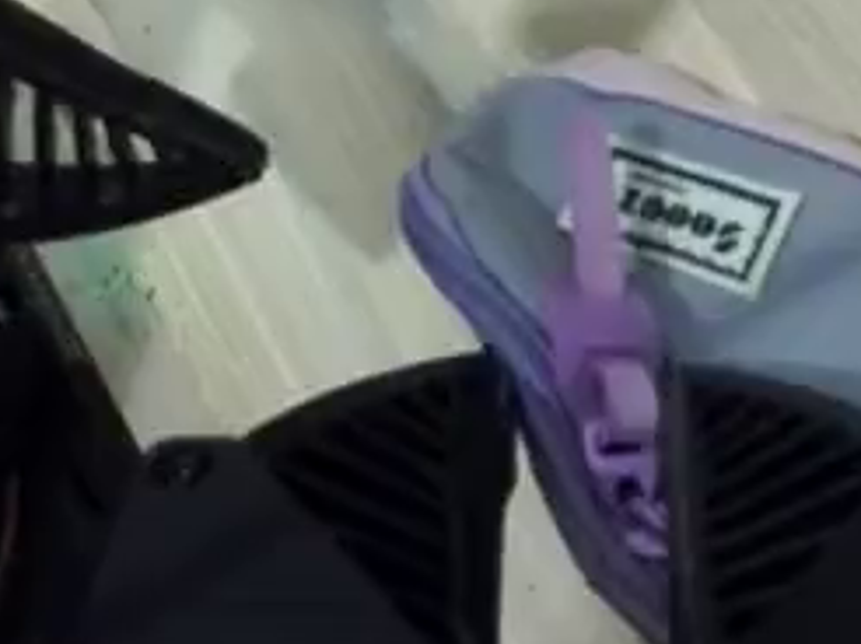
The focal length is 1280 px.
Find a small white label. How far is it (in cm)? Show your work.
Position in the image: (708, 218)
Edge pixels: (677, 267), (708, 167)
Size in pixels = √((708 − 677)² + (267 − 167)²) = 105 px
Actual size ≈ 1.9 cm
Depth = focal length × actual size ÷ size in pixels = 1280 × 1.9 ÷ 105 = 23.2 cm
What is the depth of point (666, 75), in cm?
25.6
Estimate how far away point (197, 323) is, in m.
0.34
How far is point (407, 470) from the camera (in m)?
0.15
